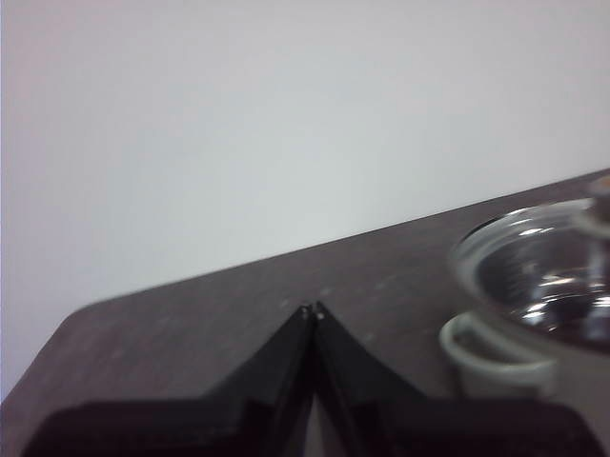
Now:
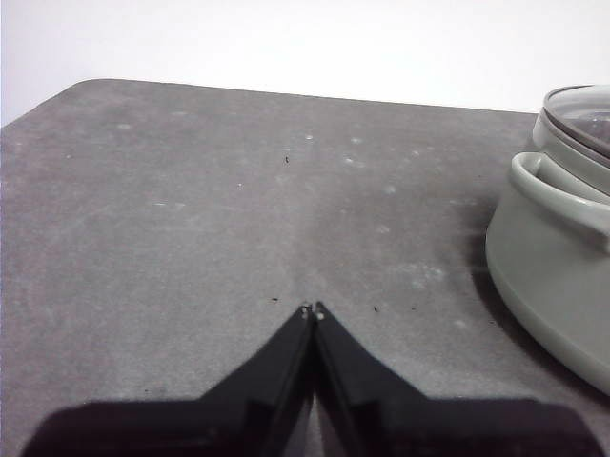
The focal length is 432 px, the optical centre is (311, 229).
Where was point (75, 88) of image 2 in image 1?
[64, 325]
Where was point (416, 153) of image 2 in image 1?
[381, 287]
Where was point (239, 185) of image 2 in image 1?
hidden
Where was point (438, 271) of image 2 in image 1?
hidden
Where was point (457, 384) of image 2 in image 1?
out of view
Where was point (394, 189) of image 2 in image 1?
[370, 337]
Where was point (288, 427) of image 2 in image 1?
on the gripper
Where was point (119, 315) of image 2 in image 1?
out of view
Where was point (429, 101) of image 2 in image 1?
[378, 225]
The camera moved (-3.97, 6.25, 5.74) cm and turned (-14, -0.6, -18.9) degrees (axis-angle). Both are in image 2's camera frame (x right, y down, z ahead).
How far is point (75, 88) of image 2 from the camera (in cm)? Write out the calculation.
In image 1: (64, 325)
Lens distortion: small
Corrected for the turn = (64, 325) rotated by (14, 0.6, 18.9) degrees = (70, 136)
Parallax in y = 136 − 88 = 48 px
Pixels from centre = 136 − 229 = -93 px
Depth = (focal length × move down − pixels from centre × move ahead) / parallax = (432 × 6.25 − (-93) × 5.74) / 48 = (2700 − (-533.82)) / 48 = 3233.82 / 48 = 67.4 cm
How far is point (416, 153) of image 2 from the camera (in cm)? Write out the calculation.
In image 1: (381, 287)
Lens distortion: small
Corrected for the turn = (381, 287) rotated by (14, 0.6, 18.9) degrees = (380, 203)
Parallax in y = 203 − 153 = 50 px
Pixels from centre = 203 − 229 = -26 px
Depth = (focal length × move down − pixels from centre × move ahead) / parallax = (432 × 6.25 − (-26) × 5.74) / 50 = (2700 − (-149.24)) / 50 = 2849.24 / 50 = 57.0 cm
